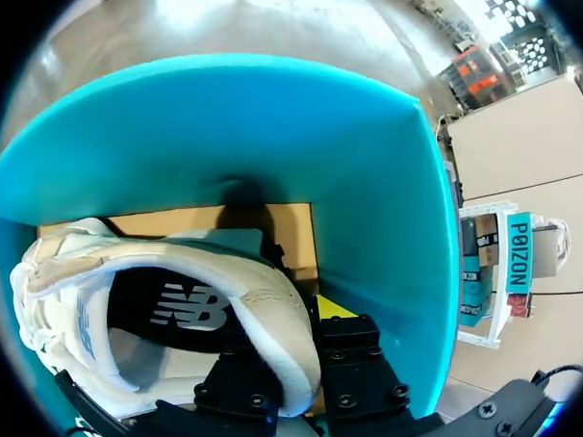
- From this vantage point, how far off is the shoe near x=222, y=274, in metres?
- approximately 0.070 m
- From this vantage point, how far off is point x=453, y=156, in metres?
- approximately 1.534 m
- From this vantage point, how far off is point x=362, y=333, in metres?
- approximately 0.072 m
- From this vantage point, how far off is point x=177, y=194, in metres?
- approximately 0.125 m
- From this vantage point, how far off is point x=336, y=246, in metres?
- approximately 0.151 m
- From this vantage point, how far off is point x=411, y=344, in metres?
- approximately 0.077 m
